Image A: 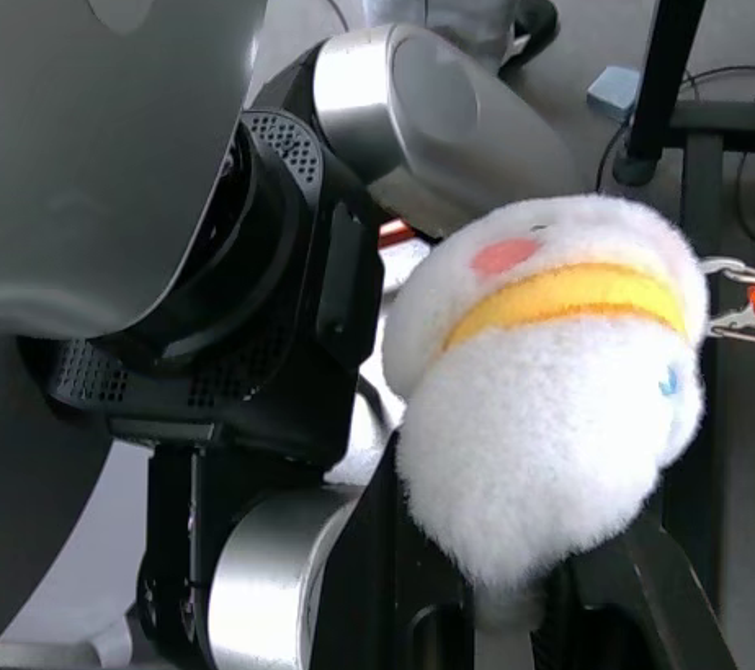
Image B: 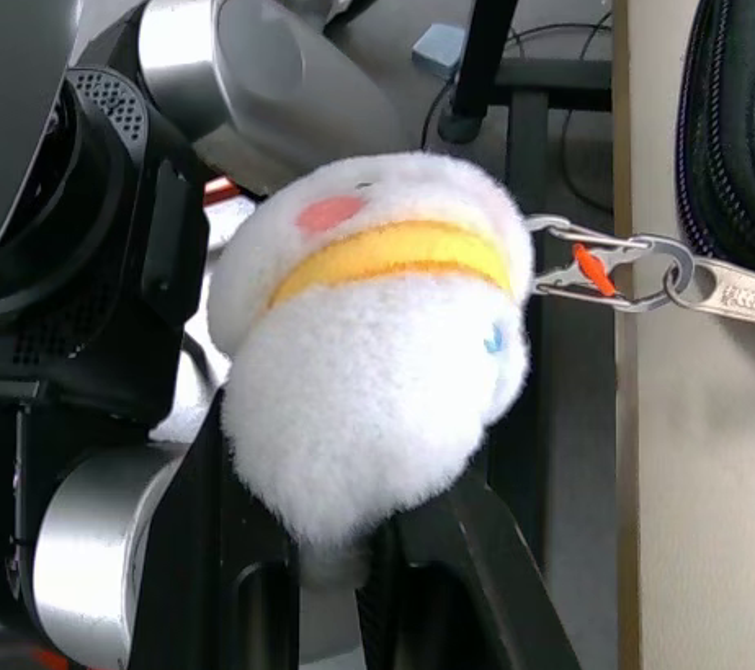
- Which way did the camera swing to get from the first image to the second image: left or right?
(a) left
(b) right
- b
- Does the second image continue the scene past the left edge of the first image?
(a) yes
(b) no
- b
